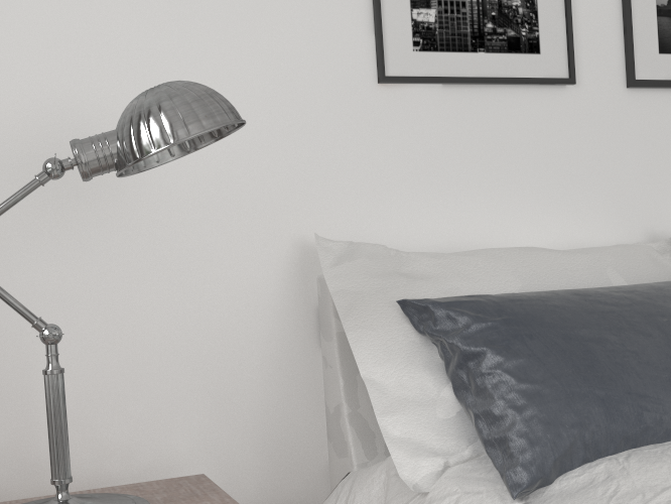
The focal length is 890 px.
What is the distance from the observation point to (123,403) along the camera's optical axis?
1.88 meters

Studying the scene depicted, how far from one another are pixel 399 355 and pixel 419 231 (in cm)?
50

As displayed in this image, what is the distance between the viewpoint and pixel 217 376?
1.95 metres

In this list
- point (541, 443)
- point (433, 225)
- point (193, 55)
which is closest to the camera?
point (541, 443)

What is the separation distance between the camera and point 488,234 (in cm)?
222

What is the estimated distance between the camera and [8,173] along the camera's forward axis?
1.82 metres

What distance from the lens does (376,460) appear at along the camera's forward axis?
75.0 inches

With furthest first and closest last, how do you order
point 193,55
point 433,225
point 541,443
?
point 433,225, point 193,55, point 541,443

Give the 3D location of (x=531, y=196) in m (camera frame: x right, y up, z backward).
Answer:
(0.49, 0.14, -2.27)

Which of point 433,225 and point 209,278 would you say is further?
point 433,225

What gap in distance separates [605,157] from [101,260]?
1.31 meters

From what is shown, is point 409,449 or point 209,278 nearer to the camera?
point 409,449

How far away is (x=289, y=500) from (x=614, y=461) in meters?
0.81

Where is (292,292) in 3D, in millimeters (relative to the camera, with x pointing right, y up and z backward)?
(-98, -93, -2027)

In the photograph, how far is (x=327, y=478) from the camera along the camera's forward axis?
204 cm

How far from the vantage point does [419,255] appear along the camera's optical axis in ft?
6.28

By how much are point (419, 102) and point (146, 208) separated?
706 mm

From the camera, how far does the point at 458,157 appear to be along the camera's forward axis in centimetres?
220

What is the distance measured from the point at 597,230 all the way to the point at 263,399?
987 mm

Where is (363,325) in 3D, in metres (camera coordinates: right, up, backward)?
(0.06, -0.15, -1.78)

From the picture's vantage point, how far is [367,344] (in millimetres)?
1751

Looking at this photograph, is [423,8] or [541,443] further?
[423,8]

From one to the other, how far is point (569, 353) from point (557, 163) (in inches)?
33.1
